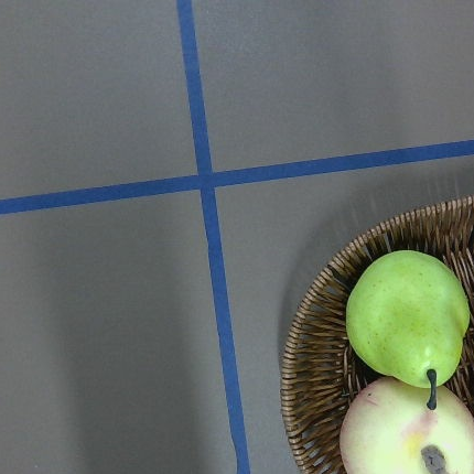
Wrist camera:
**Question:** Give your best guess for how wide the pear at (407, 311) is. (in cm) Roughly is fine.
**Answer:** About 7 cm across.

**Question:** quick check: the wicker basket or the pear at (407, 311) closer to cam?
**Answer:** The pear is nearer the lens.

